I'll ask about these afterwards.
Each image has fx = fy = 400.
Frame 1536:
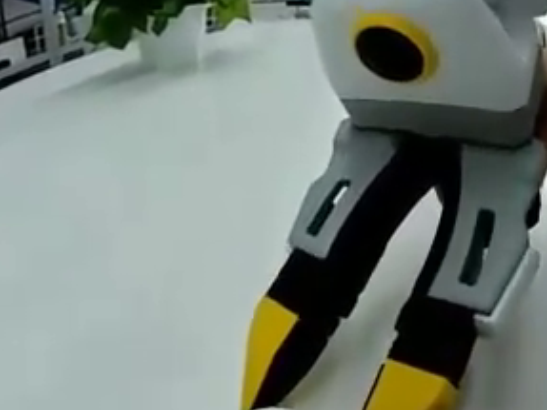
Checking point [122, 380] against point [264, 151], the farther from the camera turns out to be point [264, 151].
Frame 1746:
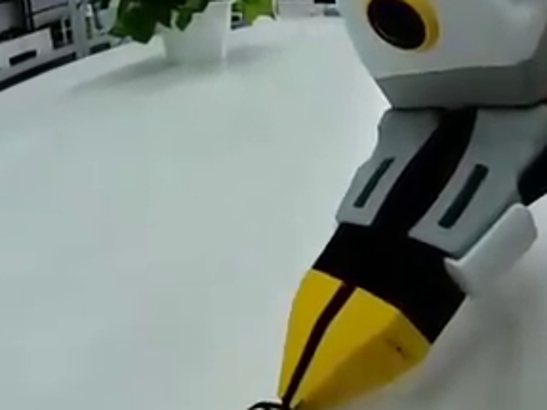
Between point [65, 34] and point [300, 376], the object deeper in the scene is point [65, 34].
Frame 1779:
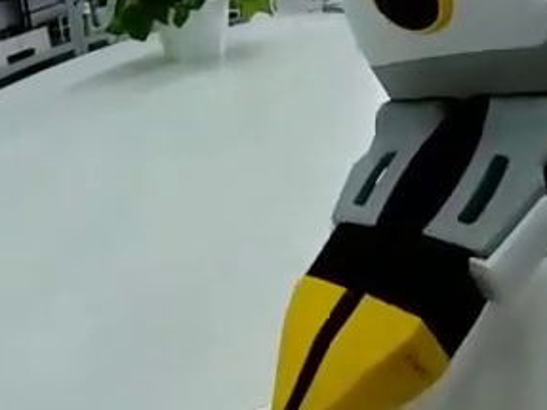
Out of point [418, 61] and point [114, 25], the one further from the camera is point [114, 25].
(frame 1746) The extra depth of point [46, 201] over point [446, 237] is 19.6 cm.
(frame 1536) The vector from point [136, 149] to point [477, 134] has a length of 33.7 cm.
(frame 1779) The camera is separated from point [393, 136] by 15.1 cm.
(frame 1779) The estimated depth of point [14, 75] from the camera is 216.0 cm.
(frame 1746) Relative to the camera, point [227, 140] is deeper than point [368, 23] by 25.9 cm.
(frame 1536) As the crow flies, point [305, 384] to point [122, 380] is 8.1 cm.
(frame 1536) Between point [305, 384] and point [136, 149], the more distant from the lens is point [136, 149].
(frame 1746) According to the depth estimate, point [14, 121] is 57.7 cm from the camera.
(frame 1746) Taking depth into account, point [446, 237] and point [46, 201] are 31.5 cm apart.
